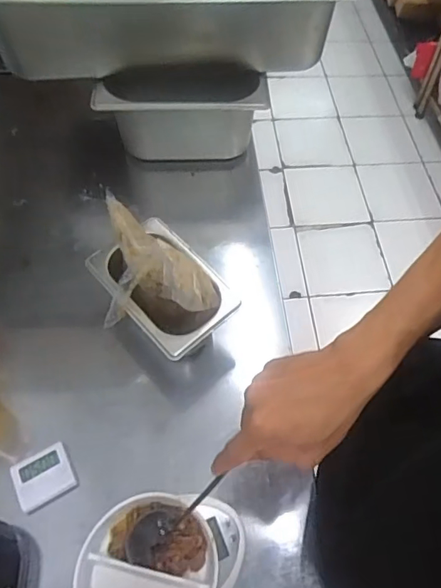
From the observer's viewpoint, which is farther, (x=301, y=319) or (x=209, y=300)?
(x=301, y=319)

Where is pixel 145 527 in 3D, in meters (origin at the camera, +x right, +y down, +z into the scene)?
(-0.069, 0.220, 0.523)

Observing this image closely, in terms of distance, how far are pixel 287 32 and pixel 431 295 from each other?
46.4 cm

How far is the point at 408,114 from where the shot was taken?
2.159 meters

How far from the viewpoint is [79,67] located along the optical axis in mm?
710

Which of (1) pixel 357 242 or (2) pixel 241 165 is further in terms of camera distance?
(1) pixel 357 242

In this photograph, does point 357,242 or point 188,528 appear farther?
point 357,242

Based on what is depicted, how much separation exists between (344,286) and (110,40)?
5.189ft

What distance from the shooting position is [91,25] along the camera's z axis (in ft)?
2.074

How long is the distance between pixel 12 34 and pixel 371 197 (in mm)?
1710

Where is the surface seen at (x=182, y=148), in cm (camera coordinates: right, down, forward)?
(-6.2, -24.2, 81.9)

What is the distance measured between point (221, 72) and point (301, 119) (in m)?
1.511

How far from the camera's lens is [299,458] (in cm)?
42.3

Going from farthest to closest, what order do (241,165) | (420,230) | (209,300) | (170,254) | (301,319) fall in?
1. (420,230)
2. (301,319)
3. (241,165)
4. (209,300)
5. (170,254)

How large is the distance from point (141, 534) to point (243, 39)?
24.55 inches

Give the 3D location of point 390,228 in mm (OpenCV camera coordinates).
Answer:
(669, -259, 1907)

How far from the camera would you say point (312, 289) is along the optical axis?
80.82 inches

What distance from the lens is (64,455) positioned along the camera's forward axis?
0.611 m

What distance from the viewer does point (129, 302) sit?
0.605 meters

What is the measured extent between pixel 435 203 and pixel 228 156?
160.5 centimetres

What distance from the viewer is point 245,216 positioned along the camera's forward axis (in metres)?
0.944

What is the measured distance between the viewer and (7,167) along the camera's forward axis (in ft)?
3.058

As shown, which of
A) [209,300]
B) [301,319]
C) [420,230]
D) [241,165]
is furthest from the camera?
[420,230]
